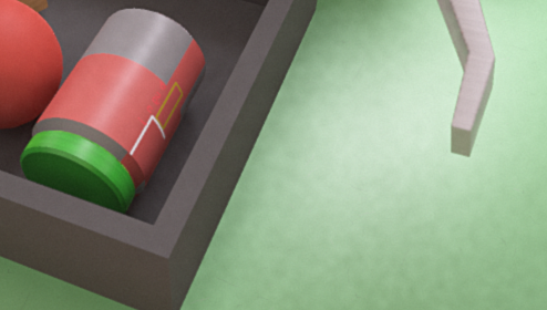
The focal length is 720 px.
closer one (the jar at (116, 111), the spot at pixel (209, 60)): the jar at (116, 111)
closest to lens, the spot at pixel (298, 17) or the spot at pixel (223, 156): the spot at pixel (223, 156)
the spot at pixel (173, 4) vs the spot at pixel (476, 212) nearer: the spot at pixel (476, 212)
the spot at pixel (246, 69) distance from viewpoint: 39.3 cm
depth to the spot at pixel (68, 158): 35.9 cm
